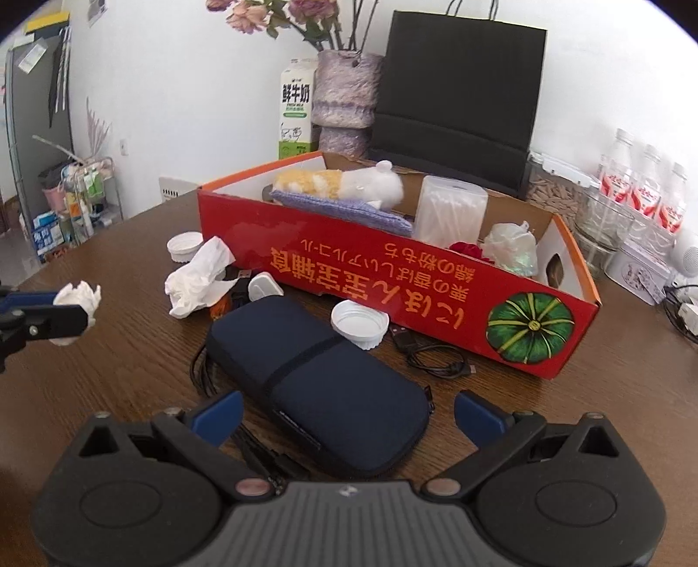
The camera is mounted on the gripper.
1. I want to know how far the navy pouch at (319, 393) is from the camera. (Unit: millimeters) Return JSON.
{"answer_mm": 161}
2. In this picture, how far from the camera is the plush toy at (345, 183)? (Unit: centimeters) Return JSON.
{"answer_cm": 31.9}
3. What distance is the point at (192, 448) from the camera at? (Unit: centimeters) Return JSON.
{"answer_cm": 6.6}
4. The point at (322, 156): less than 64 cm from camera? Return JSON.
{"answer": true}
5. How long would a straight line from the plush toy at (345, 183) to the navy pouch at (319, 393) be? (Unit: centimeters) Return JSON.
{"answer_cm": 23.7}
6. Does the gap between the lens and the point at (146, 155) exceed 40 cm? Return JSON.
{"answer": true}
